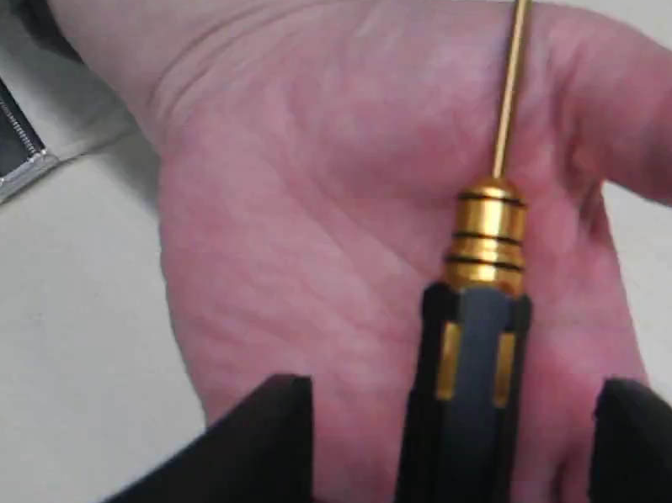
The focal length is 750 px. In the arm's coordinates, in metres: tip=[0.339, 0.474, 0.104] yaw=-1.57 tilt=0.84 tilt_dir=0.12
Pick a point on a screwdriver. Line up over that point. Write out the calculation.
Screwdriver: at (480, 236)
Spot straight below the gripper: (452, 432)
Offset right in the image: about 0.006 m
Offset up in the image: about 0.027 m
Image right, in the arm's axes = (cos(yaw), sin(yaw)) = (cos(-1.57), sin(-1.57)) = (0.001, -1.000)
Image up, in the arm's axes = (-sin(yaw), cos(yaw)) = (1.000, 0.001)
Move = offset right * image right + offset up * image up = 0.006 * (0.001, -1.000) + 0.027 * (1.000, 0.001) = (0.027, -0.006) m
Goal = tip + move = (0.339, 0.474) + (0.027, -0.006) = (0.366, 0.468) m
Length of the move = sqrt(0.027^2 + (-0.006)^2) = 0.028 m
Lined up to begin with (within 0.02 m)? 0.028 >= 0.02, so no
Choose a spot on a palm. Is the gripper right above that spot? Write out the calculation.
Palm: at (304, 194)
Spot straight below the gripper: (452, 432)
Offset right in the image: about -0.026 m
Offset up in the image: about 0.040 m
Image right, in the arm's axes = (cos(yaw), sin(yaw)) = (cos(-1.57), sin(-1.57)) = (0.001, -1.000)
Image up, in the arm's axes = (-sin(yaw), cos(yaw)) = (1.000, 0.001)
Move = offset right * image right + offset up * image up = -0.026 * (0.001, -1.000) + 0.040 * (1.000, 0.001) = (0.040, 0.026) m
Goal = tip + move = (0.339, 0.474) + (0.040, 0.026) = (0.379, 0.500) m
Length of the move = sqrt(0.040^2 + 0.026^2) = 0.048 m
Lined up (within 0.02 m)? 0.048 >= 0.02, so no
